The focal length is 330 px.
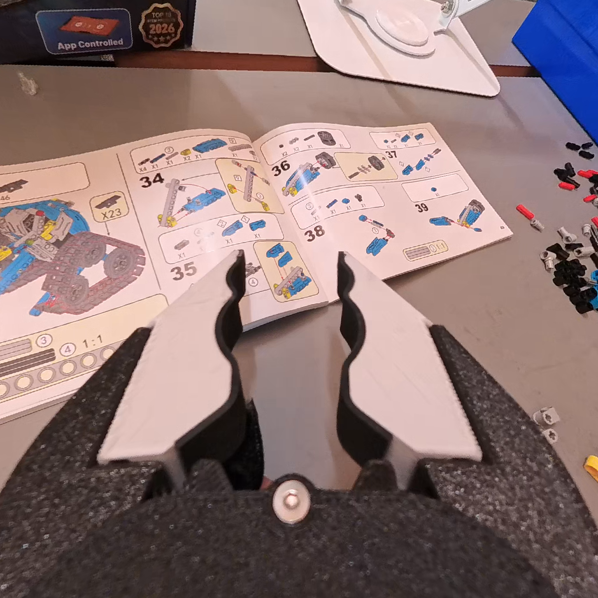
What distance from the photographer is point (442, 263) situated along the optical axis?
0.241 meters

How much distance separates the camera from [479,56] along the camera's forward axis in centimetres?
37.9

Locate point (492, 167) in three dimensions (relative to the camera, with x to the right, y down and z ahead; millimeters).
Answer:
(180, -124, 306)

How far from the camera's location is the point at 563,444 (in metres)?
0.211

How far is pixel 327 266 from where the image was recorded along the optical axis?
20.3cm

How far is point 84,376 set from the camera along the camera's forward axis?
0.480 feet

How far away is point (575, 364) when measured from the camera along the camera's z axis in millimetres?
240

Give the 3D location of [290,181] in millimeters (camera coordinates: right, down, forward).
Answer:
(-6, -79, 216)

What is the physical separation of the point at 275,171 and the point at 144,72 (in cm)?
11.9

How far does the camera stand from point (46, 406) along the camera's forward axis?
0.141m

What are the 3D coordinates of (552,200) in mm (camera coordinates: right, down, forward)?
(241, -95, 314)

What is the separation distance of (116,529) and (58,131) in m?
0.224

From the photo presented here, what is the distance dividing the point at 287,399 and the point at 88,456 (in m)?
0.117

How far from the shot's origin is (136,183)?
18.0 centimetres

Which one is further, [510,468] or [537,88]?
[537,88]

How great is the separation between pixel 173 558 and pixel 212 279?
0.261 feet

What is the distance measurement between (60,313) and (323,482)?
0.147 meters

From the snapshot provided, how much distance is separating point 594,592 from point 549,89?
0.544 m

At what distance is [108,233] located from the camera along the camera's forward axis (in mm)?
169
